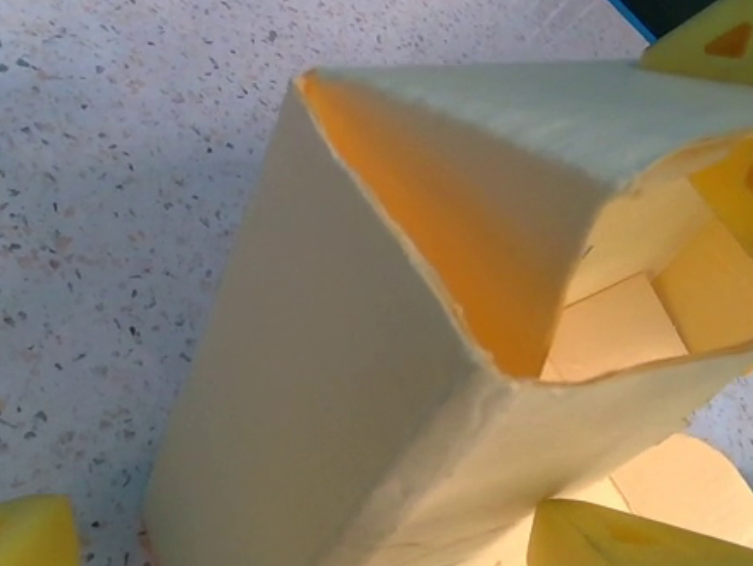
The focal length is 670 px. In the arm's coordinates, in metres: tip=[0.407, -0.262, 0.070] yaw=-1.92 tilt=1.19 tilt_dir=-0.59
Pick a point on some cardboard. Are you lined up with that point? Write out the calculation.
Cardboard: at (367, 434)
Where the gripper would land if lowered straight down: (301, 532)
Gap right in the picture: about -0.010 m (measured in the arm's xy plane; from this camera angle, the point appears right of the landing spot)
Gap up in the picture: about 0.001 m
Picture right, in the arm's axes = (cos(yaw), sin(yaw)) = (cos(-1.92), sin(-1.92)) = (-0.342, -0.940)
Picture up, in the arm's axes = (-sin(yaw), cos(yaw)) = (0.940, -0.342)
Move = gap right * picture right + gap up * picture up = -0.010 * (-0.342, -0.940) + 0.001 * (0.940, -0.342) = (0.004, 0.009) m
New position = tip + move = (0.407, -0.262) + (0.004, 0.009) = (0.411, -0.253) m
Distance to move = sqrt(0.004^2 + 0.009^2) = 0.010 m
Lined up (within 0.02 m)? 0.010 < 0.02, so yes
